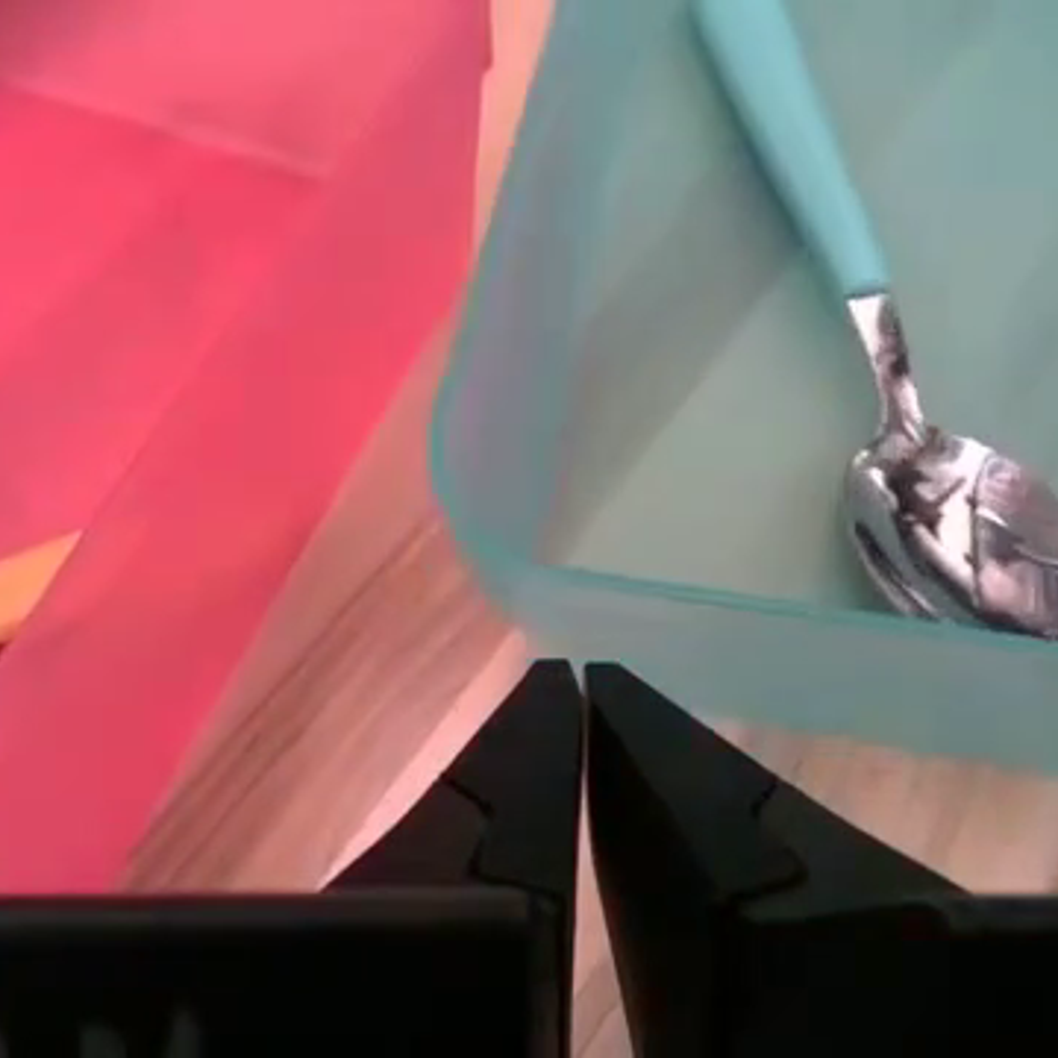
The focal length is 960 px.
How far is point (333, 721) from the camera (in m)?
0.169
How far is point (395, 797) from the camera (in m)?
0.163
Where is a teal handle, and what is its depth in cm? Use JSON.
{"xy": [794, 163], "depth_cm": 20.7}
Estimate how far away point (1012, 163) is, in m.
0.213
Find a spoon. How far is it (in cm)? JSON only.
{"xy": [965, 530], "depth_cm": 15.9}
